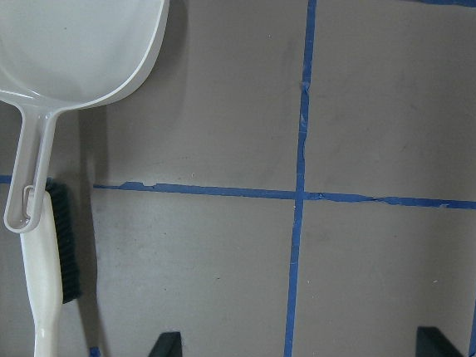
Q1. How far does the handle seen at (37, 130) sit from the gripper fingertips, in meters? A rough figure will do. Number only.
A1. 0.36

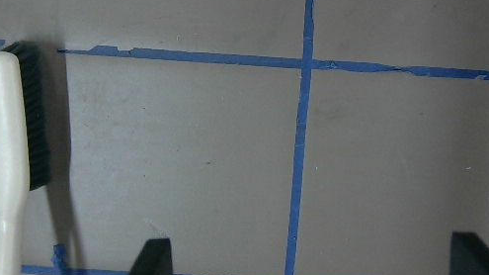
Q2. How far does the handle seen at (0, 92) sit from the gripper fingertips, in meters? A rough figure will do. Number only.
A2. 0.36

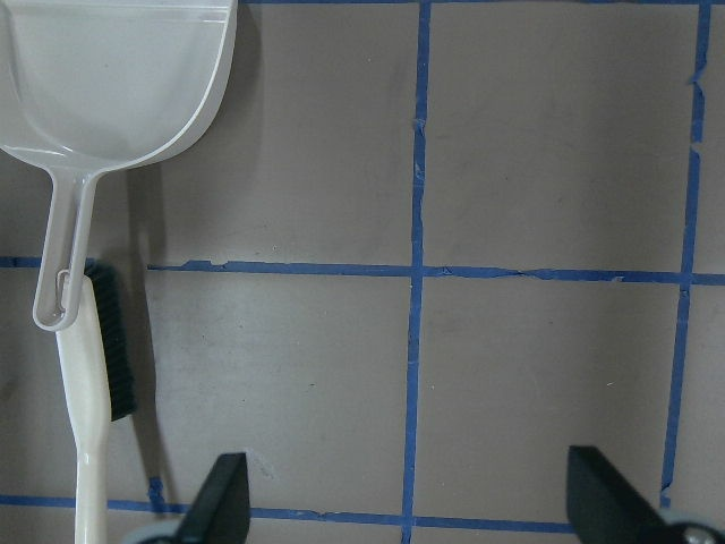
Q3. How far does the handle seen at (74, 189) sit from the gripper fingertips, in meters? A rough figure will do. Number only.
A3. 0.38

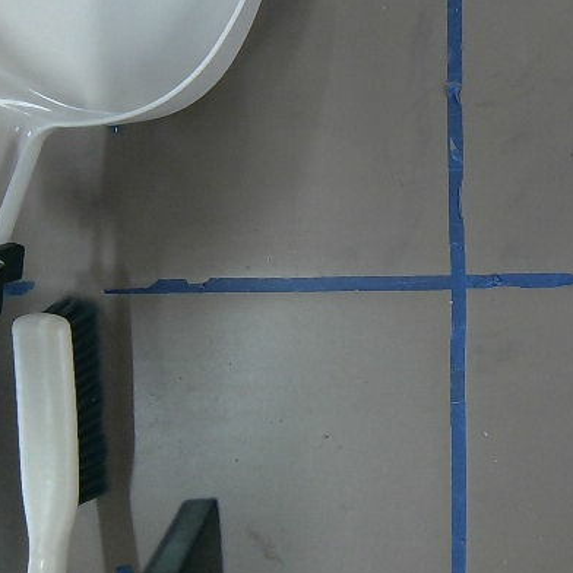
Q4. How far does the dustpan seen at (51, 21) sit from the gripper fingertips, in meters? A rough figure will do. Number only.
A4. 0.44

